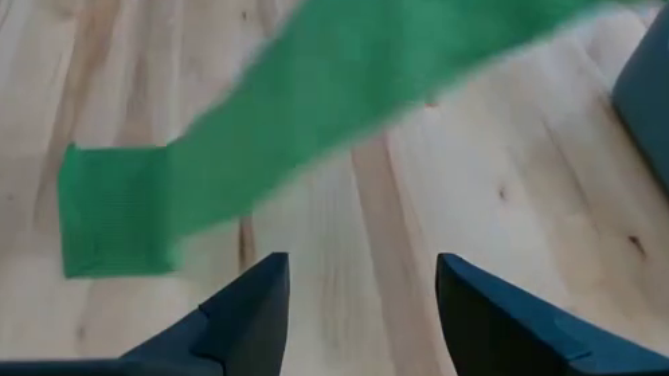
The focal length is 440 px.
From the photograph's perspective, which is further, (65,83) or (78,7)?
(78,7)

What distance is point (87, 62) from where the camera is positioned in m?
0.35

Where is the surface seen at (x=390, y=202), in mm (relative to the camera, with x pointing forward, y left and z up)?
(314, -40, -10)

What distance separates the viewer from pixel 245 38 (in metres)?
0.39

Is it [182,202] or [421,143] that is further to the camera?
[421,143]

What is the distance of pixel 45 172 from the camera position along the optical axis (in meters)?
0.29

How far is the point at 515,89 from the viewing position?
39.5cm

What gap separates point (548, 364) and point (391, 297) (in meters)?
0.22

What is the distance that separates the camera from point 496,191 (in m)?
0.33

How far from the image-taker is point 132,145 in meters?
0.32

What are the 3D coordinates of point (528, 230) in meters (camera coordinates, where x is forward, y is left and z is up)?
(0.316, -0.140, -0.031)

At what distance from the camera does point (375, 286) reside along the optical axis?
0.28 meters

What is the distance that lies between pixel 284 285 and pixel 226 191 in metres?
0.21

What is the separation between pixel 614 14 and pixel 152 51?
477 millimetres

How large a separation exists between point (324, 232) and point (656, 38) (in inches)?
11.70

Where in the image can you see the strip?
(331, 102)

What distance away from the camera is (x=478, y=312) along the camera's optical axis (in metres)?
0.08
